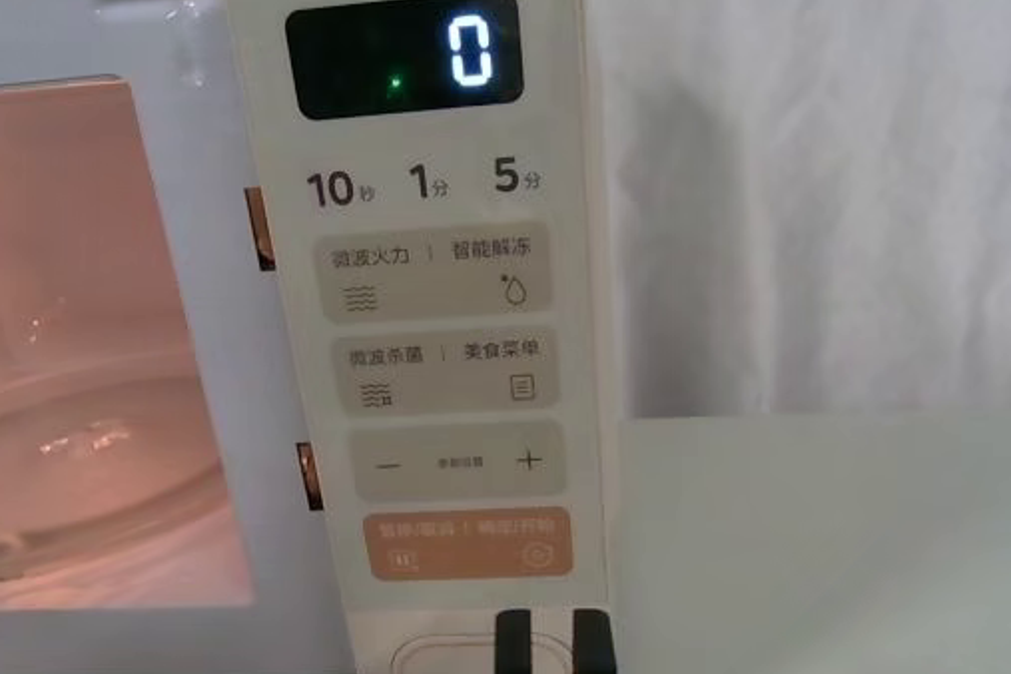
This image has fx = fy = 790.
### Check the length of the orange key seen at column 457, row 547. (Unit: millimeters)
I'd say 59 mm.

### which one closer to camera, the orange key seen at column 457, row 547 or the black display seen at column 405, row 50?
The closer one is the black display.

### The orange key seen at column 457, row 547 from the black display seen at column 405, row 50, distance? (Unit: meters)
It's about 0.132 m.

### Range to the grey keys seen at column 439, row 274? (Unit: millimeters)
That's 195 mm.

